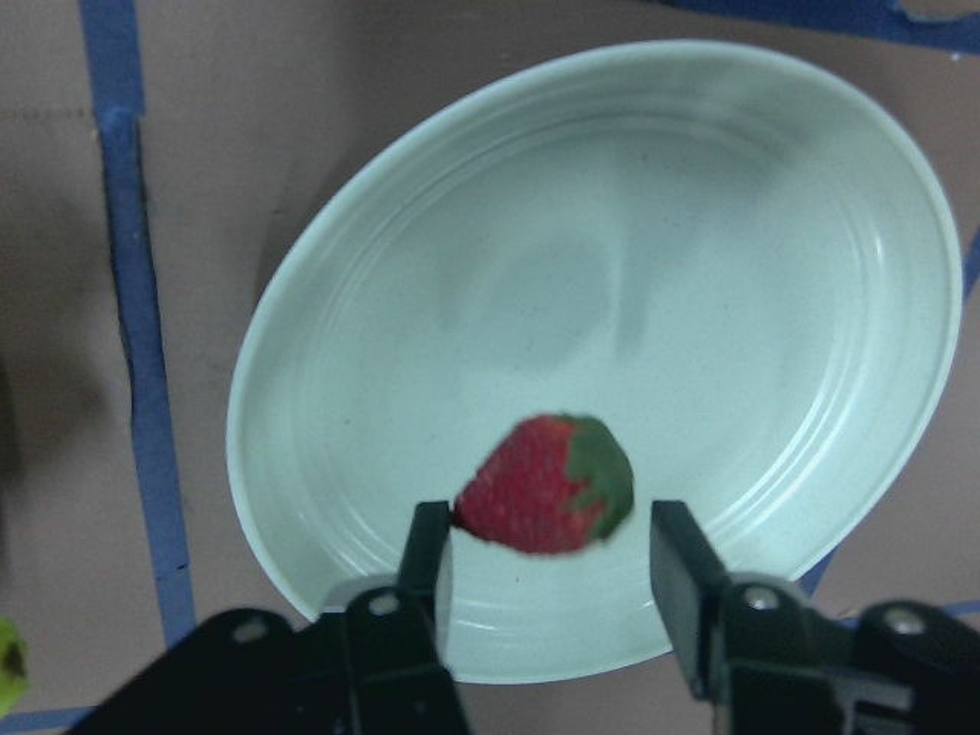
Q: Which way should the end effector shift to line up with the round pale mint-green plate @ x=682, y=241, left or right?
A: right
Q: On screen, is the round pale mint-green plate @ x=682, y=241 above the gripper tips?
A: yes
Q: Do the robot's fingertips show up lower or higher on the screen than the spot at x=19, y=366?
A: lower
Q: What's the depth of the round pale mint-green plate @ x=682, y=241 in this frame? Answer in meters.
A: 0.184
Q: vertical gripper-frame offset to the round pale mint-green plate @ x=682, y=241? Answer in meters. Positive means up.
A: 0.064
